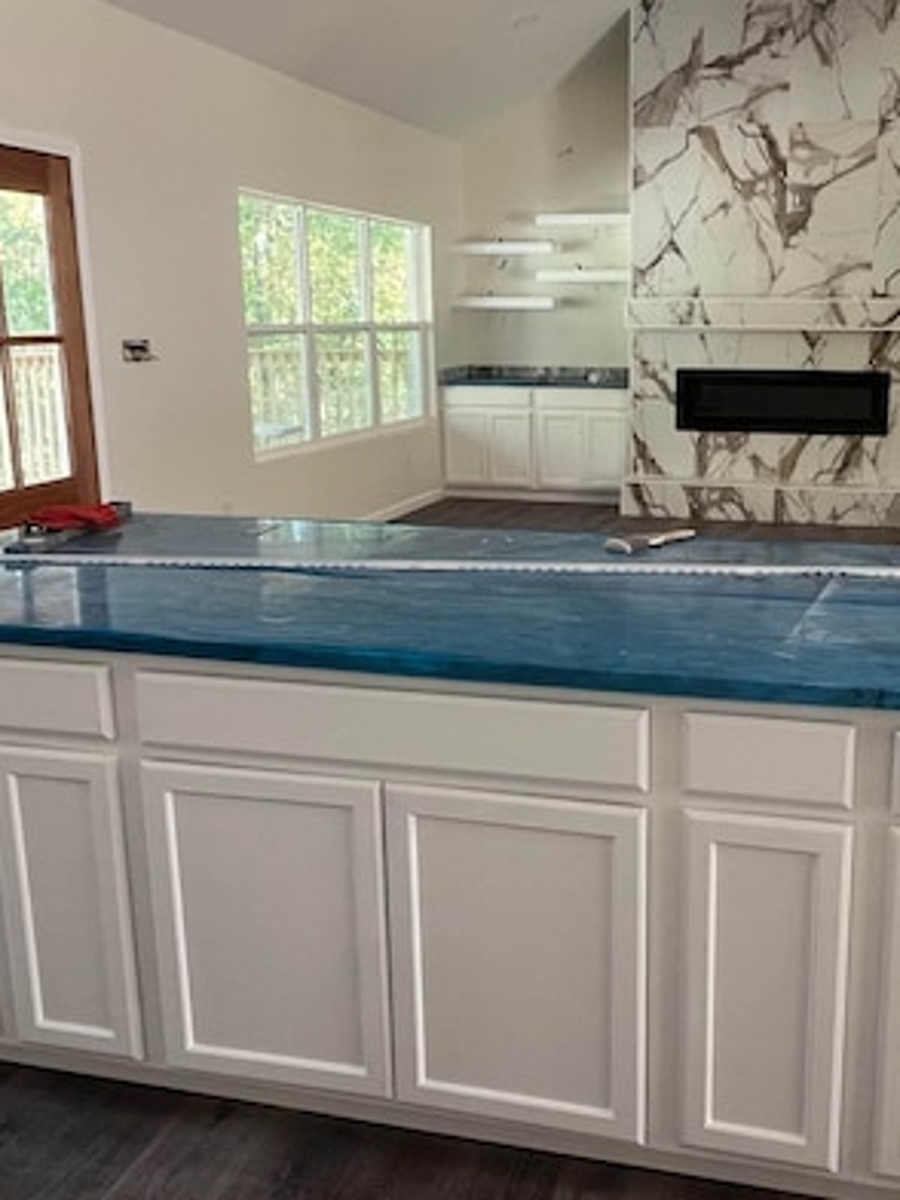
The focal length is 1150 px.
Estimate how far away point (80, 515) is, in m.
2.559
